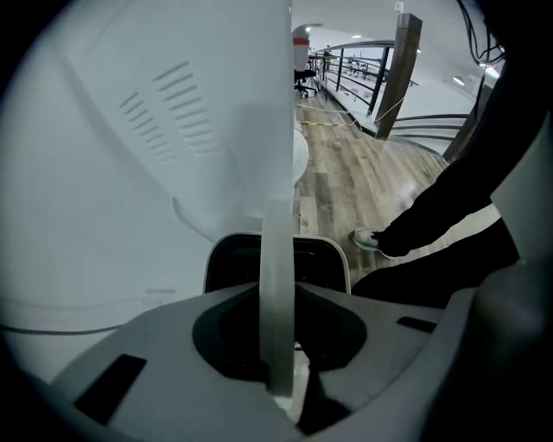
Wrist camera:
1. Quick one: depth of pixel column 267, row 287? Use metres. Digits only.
0.080
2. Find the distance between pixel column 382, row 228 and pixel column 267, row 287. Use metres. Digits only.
0.853
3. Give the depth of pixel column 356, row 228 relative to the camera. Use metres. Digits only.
0.662
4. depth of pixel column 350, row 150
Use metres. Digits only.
1.007
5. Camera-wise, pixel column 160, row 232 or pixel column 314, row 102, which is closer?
pixel column 160, row 232
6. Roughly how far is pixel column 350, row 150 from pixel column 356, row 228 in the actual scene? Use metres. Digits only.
0.785
